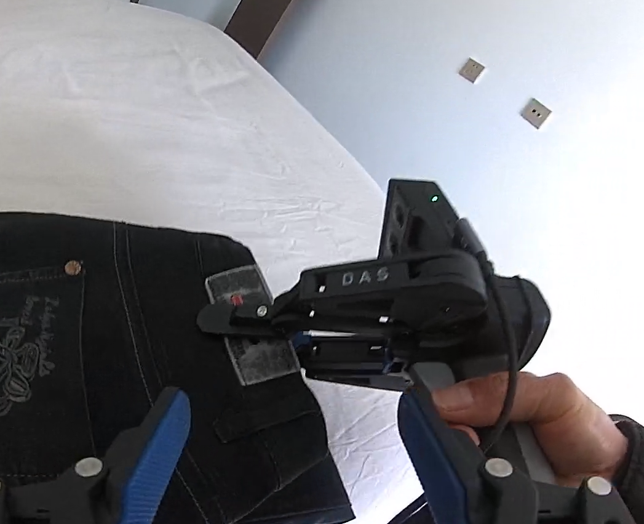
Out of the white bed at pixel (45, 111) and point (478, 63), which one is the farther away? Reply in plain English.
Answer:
Given the white bed at pixel (45, 111) and point (478, 63), the farther one from the lens is point (478, 63).
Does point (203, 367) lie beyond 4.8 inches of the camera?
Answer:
Yes
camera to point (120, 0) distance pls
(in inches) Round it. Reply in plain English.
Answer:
From the viewpoint of this photo, point (120, 0) is 41 inches away.
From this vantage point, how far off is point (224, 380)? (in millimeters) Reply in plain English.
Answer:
The estimated depth of point (224, 380) from the camera is 195 millimeters.
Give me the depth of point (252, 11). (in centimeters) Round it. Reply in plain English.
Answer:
The camera sees point (252, 11) at a depth of 222 centimeters.
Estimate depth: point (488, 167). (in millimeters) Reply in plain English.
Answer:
The depth of point (488, 167) is 1233 millimeters.
